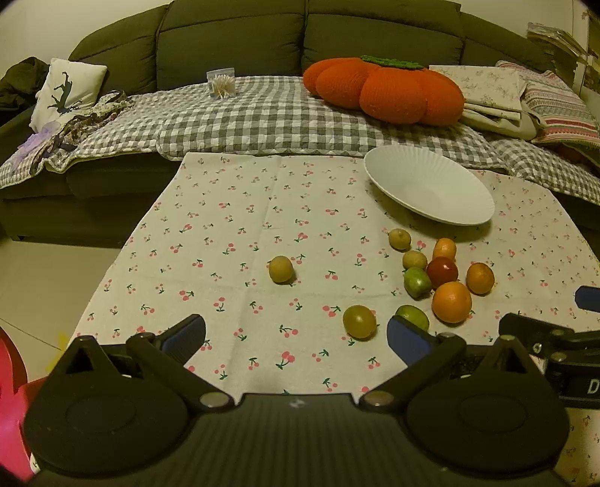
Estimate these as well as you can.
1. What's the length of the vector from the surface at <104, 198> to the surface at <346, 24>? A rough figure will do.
about 93 cm
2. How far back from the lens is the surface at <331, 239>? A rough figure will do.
about 33 cm
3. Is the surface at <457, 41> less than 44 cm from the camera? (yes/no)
no
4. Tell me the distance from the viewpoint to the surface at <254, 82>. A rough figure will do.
about 72 cm
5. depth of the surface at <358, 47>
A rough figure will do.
about 74 cm
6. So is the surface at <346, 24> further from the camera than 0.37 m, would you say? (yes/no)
yes
